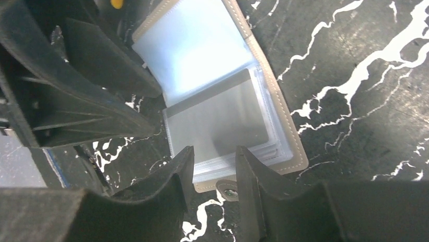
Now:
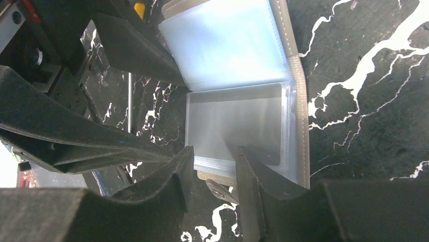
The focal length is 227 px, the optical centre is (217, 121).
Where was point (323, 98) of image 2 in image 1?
[318, 100]
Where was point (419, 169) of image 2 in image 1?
[399, 168]
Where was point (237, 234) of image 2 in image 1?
[223, 228]
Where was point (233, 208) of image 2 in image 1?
[220, 204]
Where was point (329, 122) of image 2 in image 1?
[322, 123]
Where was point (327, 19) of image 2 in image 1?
[328, 24]
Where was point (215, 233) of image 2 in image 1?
[199, 228]
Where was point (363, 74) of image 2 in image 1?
[358, 81]
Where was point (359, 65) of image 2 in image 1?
[354, 72]
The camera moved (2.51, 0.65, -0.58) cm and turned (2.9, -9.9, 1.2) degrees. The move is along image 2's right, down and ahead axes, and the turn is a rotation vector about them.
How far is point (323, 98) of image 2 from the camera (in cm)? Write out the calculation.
Same point in image 1: (318, 100)
Lens distortion: small
Without the rotation = (318, 100) rotated by (-2.9, 9.9, -1.2) degrees = (369, 107)
Disparity in x = 369 - 323 = 46 px
Pixels from centre = 369 - 217 = 152 px
Depth = (focal length * move right - pixels from centre * move ahead) / disparity = (227 * 2.51 - 152 * (-0.58)) / 46 = (569.77 - (-88.16)) / 46 = 657.93 / 46 = 14.3 cm
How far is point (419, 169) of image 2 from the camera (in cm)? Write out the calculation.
Same point in image 1: (399, 168)
Lens distortion: small
Without the rotation = (399, 168) rotated by (-2.9, 9.9, -1.2) degrees = (479, 185)
Disparity in x = 479 - 419 = 60 px
Pixels from centre = 479 - 217 = 262 px
Depth = (focal length * move right - pixels from centre * move ahead) / disparity = (227 * 2.51 - 262 * (-0.58)) / 60 = (569.77 - (-151.96)) / 60 = 721.73 / 60 = 12.0 cm
